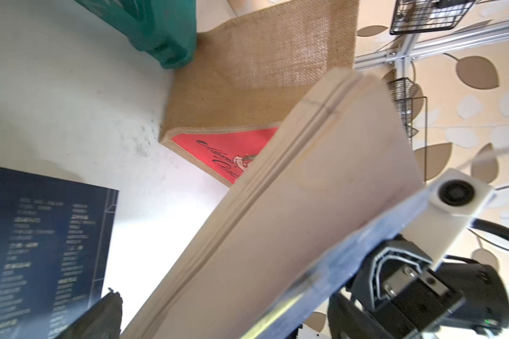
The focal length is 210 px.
### Per the end effector's camera, does it need to go up or down to point at the canvas bag near <250, 81>?
A) down
B) up
B)

### Depth reading at the canvas bag near <250, 81>?
A) 28.6 cm
B) 79.9 cm
C) 47.8 cm
D) 17.1 cm
A)

### Is the canvas bag near <250, 81> sitting left or right of the fingertips?
A) left
B) right
B)

